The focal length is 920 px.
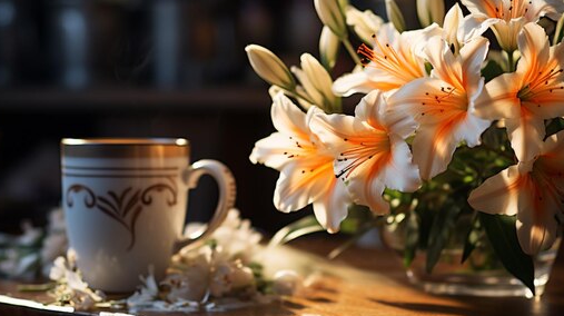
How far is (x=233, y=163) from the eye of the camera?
8.29 feet

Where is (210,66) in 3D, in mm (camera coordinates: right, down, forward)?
(-191, -246, 2464)

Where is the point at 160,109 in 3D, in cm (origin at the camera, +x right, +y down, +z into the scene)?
(-33, -13, 246)

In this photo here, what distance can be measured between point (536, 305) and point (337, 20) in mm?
335

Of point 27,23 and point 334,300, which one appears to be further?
point 27,23

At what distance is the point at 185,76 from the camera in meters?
2.44

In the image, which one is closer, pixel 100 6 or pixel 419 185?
pixel 419 185

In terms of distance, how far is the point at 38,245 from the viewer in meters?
1.08

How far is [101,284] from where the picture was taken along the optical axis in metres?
0.89

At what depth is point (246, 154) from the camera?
254 centimetres

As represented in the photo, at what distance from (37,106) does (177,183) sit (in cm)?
177

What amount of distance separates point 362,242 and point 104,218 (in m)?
0.68

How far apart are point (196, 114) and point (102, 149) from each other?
162 centimetres

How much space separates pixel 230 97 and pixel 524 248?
5.36ft

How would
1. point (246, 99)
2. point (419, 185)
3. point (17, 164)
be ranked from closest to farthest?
point (419, 185) → point (246, 99) → point (17, 164)

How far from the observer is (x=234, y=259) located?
3.00 feet

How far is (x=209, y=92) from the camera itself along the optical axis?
7.71ft

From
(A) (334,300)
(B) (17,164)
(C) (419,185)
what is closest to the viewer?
(C) (419,185)

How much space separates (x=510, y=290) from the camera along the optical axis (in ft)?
3.02

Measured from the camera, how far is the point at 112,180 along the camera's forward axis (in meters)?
0.87

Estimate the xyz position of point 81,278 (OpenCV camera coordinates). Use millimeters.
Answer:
(-198, 119, 904)

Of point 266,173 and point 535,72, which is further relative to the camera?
point 266,173

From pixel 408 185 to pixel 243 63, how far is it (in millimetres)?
1762
